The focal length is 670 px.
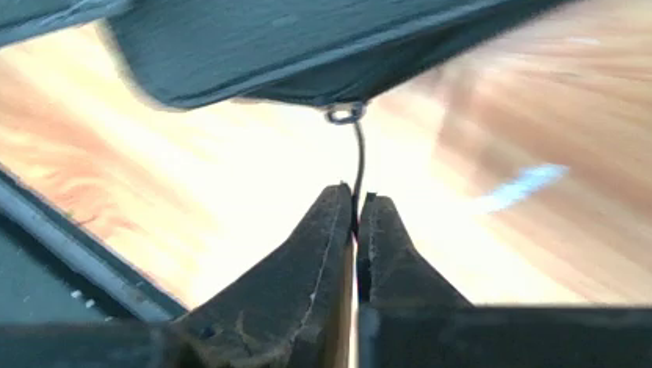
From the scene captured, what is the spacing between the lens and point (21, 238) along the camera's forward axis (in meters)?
0.311

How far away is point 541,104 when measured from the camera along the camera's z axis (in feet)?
0.481

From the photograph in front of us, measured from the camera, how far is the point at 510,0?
0.126 m

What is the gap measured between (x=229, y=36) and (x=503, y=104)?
0.065 meters

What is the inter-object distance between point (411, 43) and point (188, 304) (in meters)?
0.148

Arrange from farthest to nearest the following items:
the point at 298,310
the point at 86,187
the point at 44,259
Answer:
the point at 44,259
the point at 86,187
the point at 298,310

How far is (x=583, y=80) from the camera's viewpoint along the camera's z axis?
139 mm

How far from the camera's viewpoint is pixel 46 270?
30.4 cm

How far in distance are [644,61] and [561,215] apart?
0.042 meters

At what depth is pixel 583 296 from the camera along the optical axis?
6.33 inches

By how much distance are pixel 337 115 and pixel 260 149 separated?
3.2 cm

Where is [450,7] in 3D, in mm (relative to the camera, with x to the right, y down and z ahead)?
(25, -35, 130)

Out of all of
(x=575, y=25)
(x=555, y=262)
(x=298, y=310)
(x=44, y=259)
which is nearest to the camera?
(x=298, y=310)

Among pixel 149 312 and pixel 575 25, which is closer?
pixel 575 25

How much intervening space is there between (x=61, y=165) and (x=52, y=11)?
120 mm

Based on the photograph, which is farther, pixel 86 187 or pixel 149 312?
pixel 149 312

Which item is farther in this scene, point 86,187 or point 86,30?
point 86,187

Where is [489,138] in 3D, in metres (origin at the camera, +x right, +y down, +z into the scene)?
(0.039, -0.011, 0.158)

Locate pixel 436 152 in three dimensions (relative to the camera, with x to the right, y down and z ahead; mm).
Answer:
(28, -8, 168)

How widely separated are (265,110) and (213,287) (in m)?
0.077

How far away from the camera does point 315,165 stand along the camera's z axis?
192mm

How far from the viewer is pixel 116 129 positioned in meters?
0.236

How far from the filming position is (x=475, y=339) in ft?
0.110
